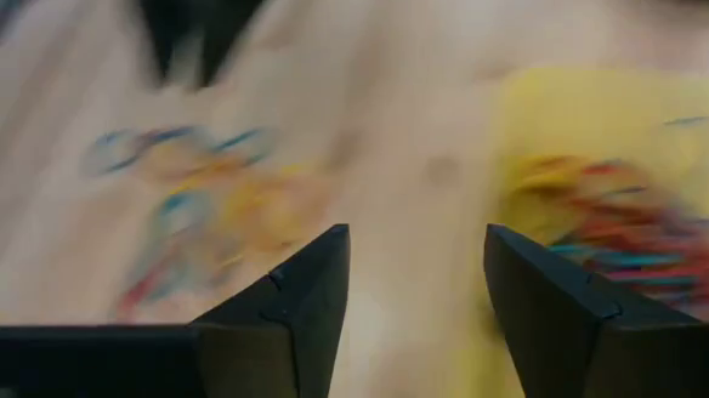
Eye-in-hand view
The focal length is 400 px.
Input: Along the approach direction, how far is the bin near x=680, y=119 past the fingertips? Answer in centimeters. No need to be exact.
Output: 14 cm
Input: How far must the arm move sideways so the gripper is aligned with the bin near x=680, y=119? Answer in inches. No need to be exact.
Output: 7 in to the right
